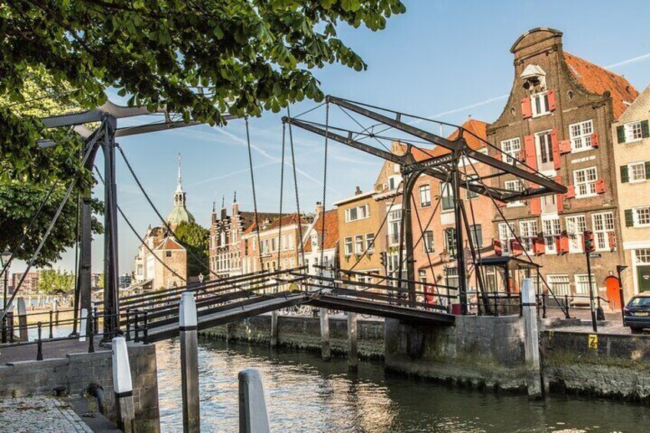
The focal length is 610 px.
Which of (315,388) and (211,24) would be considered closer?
(211,24)

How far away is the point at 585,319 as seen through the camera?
2252 cm

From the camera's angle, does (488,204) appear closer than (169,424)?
No

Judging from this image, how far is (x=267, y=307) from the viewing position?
1672 cm

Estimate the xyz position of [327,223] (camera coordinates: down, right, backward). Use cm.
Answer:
(59, 23, -5256)

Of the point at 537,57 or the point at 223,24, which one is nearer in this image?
the point at 223,24

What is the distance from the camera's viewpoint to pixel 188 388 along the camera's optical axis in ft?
42.3

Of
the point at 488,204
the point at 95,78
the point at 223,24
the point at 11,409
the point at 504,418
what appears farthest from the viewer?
the point at 488,204

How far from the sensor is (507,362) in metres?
17.2

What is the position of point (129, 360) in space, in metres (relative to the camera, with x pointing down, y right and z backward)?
(2.77, -3.76, -11.73)

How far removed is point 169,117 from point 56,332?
139ft

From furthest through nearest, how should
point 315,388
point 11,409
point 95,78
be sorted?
point 315,388 → point 11,409 → point 95,78

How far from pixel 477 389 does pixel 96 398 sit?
1094 cm

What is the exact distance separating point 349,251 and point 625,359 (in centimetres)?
3138

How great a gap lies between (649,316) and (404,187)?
8556 mm

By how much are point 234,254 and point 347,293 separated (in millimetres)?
54151

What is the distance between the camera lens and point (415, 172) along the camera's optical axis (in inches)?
837

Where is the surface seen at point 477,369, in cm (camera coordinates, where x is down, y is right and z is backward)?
(451, 447, -1797)

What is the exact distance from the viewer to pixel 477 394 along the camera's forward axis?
17.3m

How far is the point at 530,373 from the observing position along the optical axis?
1636 centimetres

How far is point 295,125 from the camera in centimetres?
2022

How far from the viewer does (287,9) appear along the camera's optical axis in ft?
19.0

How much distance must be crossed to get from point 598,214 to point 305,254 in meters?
28.8
